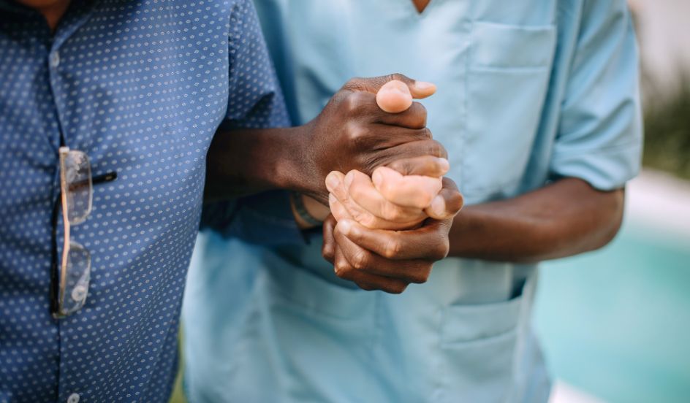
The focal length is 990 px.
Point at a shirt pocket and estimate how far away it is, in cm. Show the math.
Pixel: (503, 104)
Endpoints: (487, 198), (517, 25)
Size in the image = sqrt((517 - 487)^2 + (198 - 25)^2) = 176 px
True size: about 16.3 cm
Depth = focal length * true size / size in the image = 990 * 16.3 / 176 = 91.7 cm
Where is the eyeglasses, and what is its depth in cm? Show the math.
Pixel: (72, 215)
Endpoints: (66, 315), (78, 151)
Size in the image = sqrt((78 - 66)^2 + (315 - 151)^2) = 164 px
True size: about 12.2 cm
Depth = focal length * true size / size in the image = 990 * 12.2 / 164 = 73.6 cm
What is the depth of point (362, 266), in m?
0.757
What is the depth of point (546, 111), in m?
0.963
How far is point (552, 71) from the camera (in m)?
0.953
